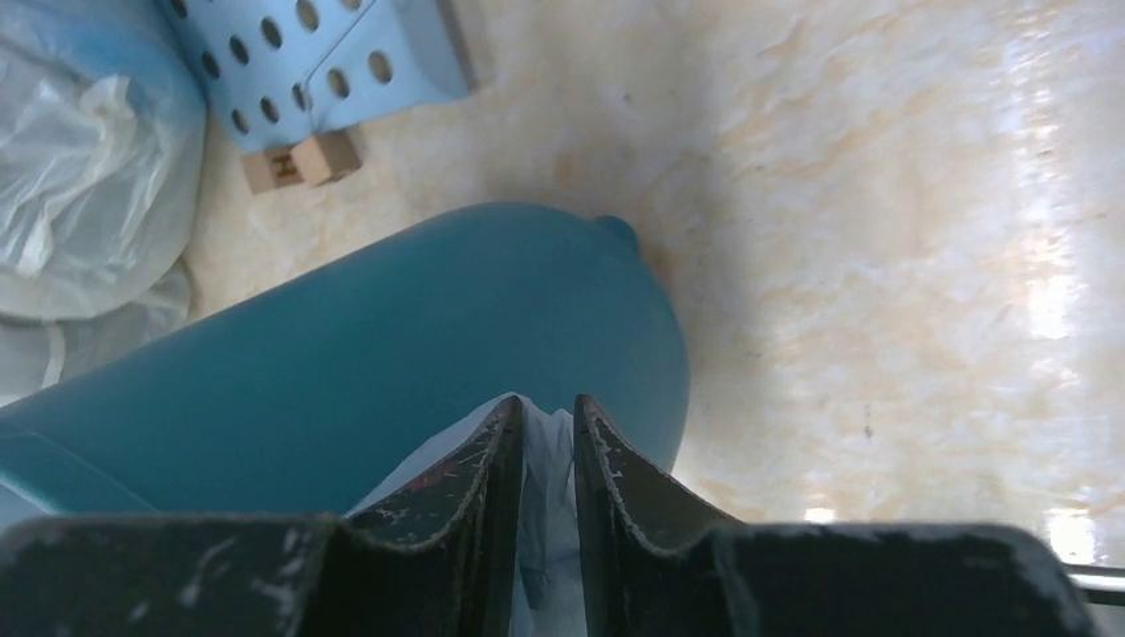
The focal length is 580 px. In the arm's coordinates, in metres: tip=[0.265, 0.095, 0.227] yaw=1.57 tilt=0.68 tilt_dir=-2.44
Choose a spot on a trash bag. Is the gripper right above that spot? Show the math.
Trash bag: at (104, 112)
Going straight down, the gripper lands at: (725, 238)
Gap right in the image ≈ -0.347 m
Gap up in the image ≈ 0.066 m
Image right, in the arm's axes = (cos(yaw), sin(yaw)) = (cos(1.57), sin(1.57)) = (0.001, 1.000)
Image up, in the arm's axes = (-sin(yaw), cos(yaw)) = (-1.000, 0.001)
Move = gap right × image right + gap up × image up = -0.347 × (0.001, 1.000) + 0.066 × (-1.000, 0.001) = (-0.066, -0.347) m
Target = tip + move = (0.265, 0.095) + (-0.066, -0.347) = (0.199, -0.252) m
Distance to move = √((-0.066)² + (-0.347)²) = 0.353 m
Lined up (within 0.02 m)? 0.353 ≥ 0.02, so no
